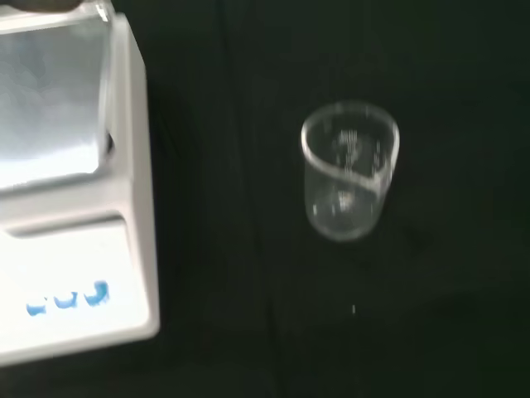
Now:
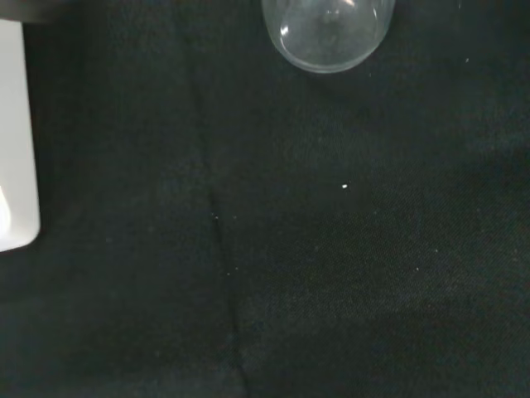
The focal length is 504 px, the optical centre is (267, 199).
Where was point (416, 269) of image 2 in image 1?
[397, 362]
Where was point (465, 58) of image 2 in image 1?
[423, 235]
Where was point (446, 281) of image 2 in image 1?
[416, 371]
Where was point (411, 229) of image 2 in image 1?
[393, 337]
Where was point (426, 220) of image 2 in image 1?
[402, 332]
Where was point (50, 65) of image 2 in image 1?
[168, 224]
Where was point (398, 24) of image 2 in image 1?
[383, 212]
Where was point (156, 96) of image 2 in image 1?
[234, 246]
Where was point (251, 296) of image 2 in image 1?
[293, 376]
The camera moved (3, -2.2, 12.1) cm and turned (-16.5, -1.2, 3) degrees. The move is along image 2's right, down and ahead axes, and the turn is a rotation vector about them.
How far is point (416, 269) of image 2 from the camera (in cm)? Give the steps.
Match in image 1: (397, 362)
Lens distortion: small
Corrected for the turn = (397, 362) rotated by (16.5, 1.2, -3) degrees = (406, 205)
Shift in y = 205 - 269 = -64 px
Pixels from centre = 205 - 199 = 6 px
Depth = (focal length × move down - pixels from centre × move ahead) / shift = (504 × (-2.2) - 6 × 12.1) / (-64) = (-1108.8 - 72.6) / (-64) = -1181.4 / (-64) = 18.5 cm
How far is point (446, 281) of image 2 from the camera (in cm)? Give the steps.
Match in image 1: (416, 371)
Lens distortion: small
Corrected for the turn = (416, 371) rotated by (16.5, 1.2, -3) degrees = (424, 212)
Shift in y = 212 - 281 = -69 px
Pixels from centre = 212 - 199 = 13 px
Depth = (focal length × move down - pixels from centre × move ahead) / shift = (504 × (-2.2) - 13 × 12.1) / (-69) = (-1108.8 - 157.3) / (-69) = -1266.1 / (-69) = 18.3 cm
